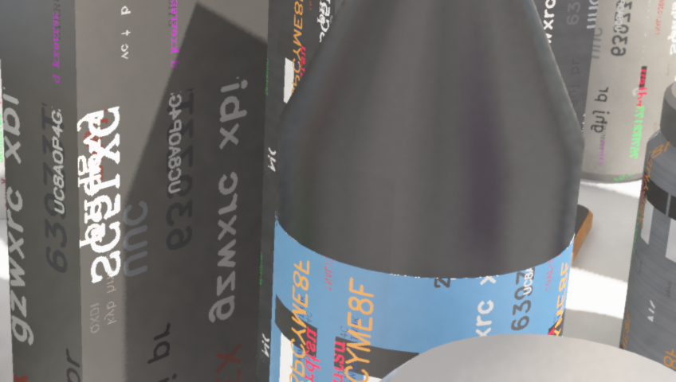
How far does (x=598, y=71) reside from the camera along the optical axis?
2.180 feet

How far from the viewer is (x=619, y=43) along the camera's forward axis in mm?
658

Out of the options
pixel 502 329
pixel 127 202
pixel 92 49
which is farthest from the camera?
pixel 127 202

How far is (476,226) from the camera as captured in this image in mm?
274

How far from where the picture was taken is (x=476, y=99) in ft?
0.891

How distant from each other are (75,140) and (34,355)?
81 millimetres

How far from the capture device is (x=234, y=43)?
1.406 ft

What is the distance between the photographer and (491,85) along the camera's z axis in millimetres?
273

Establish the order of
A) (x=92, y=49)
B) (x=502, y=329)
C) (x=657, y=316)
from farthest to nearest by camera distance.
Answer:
(x=657, y=316)
(x=92, y=49)
(x=502, y=329)

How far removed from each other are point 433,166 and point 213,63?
16.7cm

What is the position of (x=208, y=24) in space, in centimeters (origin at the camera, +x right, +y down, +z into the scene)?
(-3.9, -5.0, 41.8)

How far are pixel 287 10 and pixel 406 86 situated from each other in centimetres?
12.7

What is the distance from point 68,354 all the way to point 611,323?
0.729 feet

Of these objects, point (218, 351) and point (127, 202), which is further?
point (218, 351)

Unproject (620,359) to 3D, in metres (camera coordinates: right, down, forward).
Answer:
(0.051, 0.030, 0.254)

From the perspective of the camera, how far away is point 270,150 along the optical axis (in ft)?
1.360

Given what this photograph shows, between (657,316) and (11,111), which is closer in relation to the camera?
(11,111)

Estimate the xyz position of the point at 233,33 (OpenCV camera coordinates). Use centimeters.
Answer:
(-3.2, -4.8, 42.7)

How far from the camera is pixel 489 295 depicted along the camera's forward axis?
281mm

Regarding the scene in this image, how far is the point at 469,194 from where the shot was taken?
0.890 ft

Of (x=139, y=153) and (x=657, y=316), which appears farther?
(x=657, y=316)

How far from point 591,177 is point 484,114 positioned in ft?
1.397

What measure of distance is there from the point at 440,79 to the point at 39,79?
0.166m
